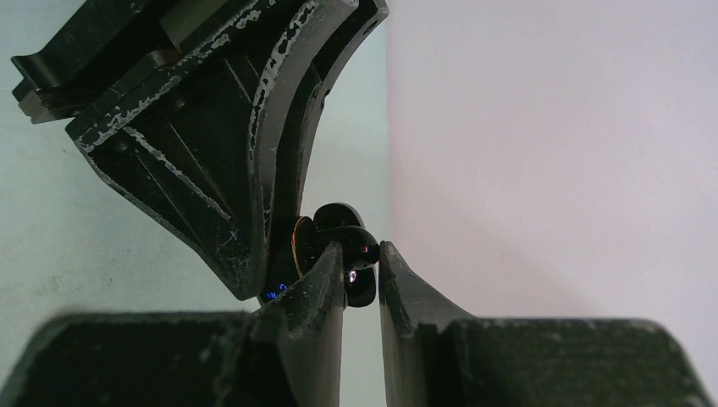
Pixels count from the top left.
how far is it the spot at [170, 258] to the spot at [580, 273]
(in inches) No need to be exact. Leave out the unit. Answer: 25
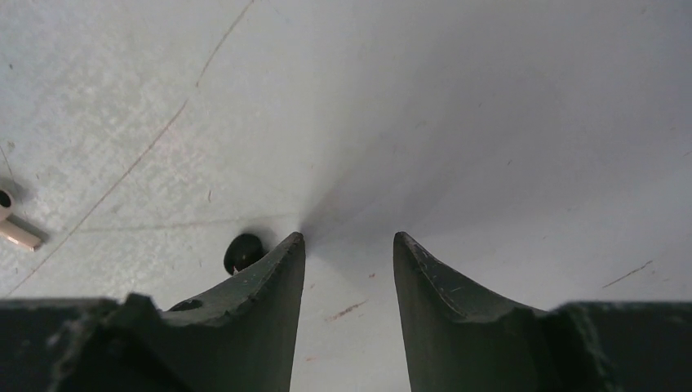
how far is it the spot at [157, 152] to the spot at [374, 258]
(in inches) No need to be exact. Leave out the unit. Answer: 4
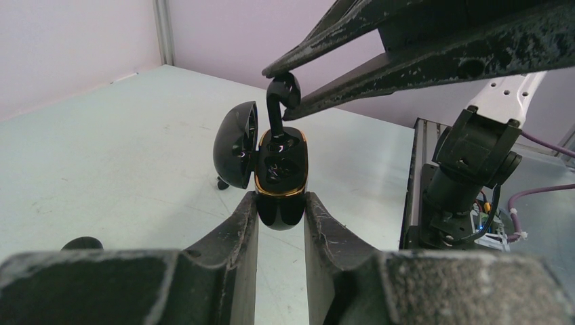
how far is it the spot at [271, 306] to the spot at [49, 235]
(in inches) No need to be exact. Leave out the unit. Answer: 11
